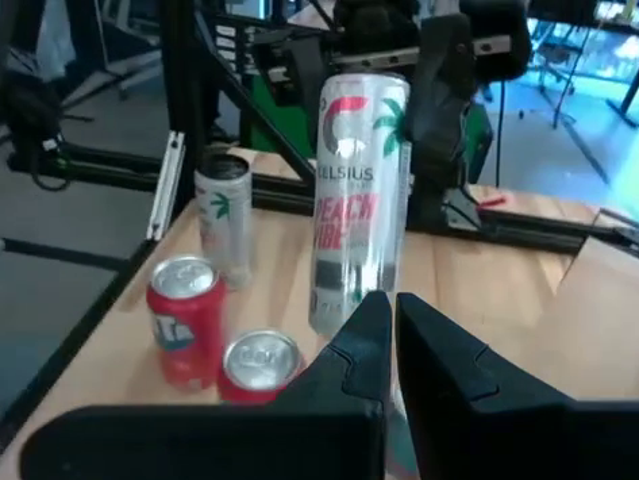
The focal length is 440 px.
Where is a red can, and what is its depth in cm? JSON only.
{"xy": [264, 363], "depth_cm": 30.7}
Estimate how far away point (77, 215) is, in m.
1.976
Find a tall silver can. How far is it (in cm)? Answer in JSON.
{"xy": [222, 175], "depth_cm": 44.4}
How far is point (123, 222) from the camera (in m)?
1.983
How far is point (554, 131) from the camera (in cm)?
361.9
